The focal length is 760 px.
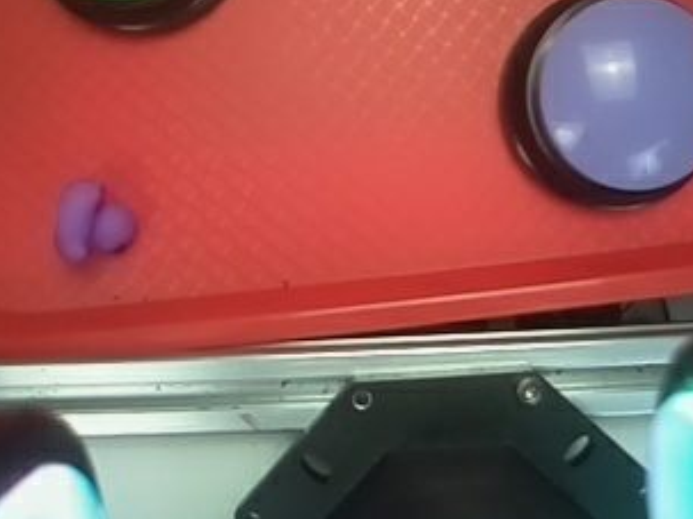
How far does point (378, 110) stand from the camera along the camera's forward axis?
0.290m

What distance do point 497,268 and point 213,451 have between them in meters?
0.128

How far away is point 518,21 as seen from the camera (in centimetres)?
28.6

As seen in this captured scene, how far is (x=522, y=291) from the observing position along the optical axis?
0.280 meters

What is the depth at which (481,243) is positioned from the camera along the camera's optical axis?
29.1 cm

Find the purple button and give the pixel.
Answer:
(627, 94)

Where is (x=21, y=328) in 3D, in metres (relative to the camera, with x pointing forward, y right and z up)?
(0.294, -0.124, -0.026)

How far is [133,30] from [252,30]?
45 millimetres

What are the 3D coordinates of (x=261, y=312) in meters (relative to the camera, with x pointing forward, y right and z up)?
(0.287, -0.032, -0.020)

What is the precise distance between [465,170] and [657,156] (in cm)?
7.1

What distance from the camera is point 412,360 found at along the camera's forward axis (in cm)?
29.0

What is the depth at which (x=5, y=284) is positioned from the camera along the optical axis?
0.299 metres

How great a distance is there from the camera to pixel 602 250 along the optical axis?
11.41 inches

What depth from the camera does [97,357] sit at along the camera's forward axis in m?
0.293

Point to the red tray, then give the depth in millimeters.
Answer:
[357,289], 290 millimeters

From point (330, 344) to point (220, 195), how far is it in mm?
71
